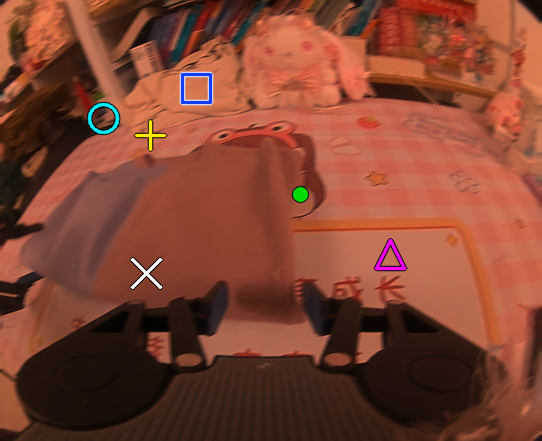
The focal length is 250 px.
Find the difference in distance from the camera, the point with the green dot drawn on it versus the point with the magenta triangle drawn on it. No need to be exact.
Around 0.07 m
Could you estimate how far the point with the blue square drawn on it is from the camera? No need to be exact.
Around 0.44 m
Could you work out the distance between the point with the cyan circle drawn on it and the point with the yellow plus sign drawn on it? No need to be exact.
Around 0.36 m
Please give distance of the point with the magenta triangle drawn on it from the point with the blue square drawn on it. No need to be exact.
Around 0.45 m
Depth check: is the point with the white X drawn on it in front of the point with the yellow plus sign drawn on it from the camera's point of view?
Yes
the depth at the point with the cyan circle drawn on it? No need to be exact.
Around 0.63 m
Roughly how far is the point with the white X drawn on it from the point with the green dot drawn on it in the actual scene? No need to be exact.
Around 0.17 m
